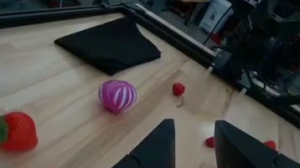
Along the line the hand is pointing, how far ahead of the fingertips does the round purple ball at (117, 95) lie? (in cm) 25.6 centimeters.
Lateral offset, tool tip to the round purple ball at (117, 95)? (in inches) Left by 3.3 inches.
